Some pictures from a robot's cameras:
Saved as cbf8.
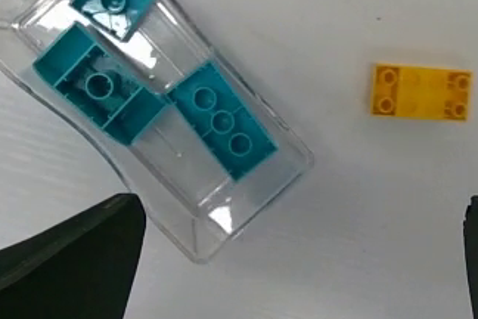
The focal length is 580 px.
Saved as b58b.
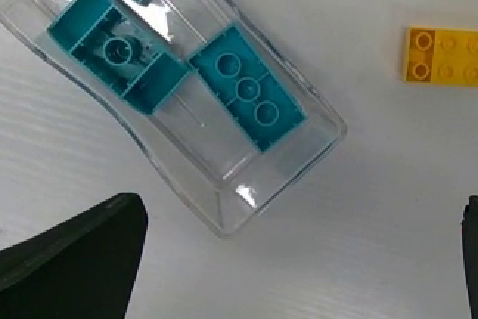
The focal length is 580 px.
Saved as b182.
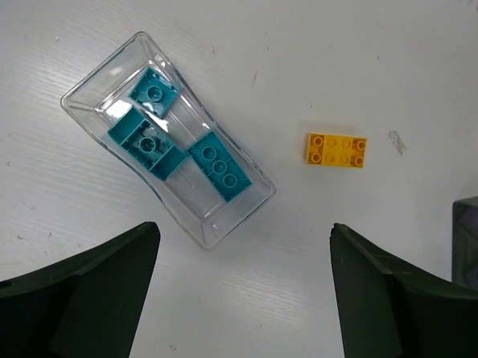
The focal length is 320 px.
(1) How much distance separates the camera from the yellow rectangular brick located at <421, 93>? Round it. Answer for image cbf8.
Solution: The estimated depth of the yellow rectangular brick located at <421, 93> from the camera is 35 cm.
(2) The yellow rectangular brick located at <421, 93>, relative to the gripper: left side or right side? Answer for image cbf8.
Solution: The side of the gripper that the yellow rectangular brick located at <421, 93> is on is the right.
